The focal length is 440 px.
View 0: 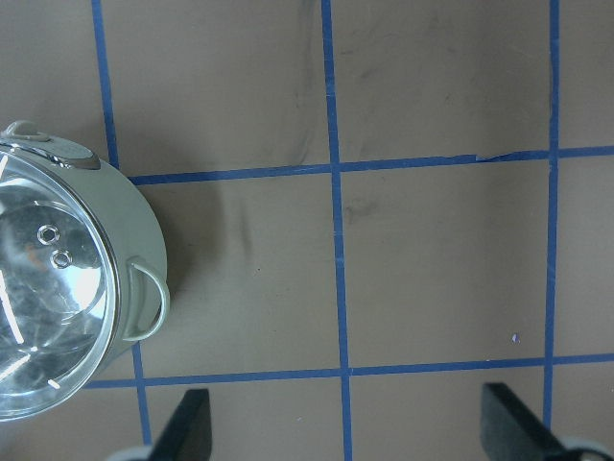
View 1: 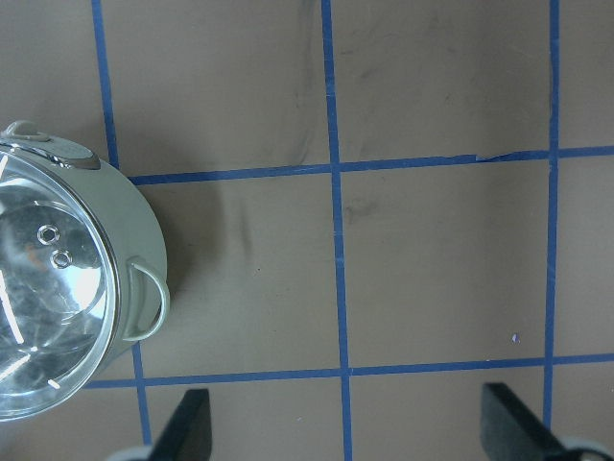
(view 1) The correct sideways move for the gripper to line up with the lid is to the left.
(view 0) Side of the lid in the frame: left.
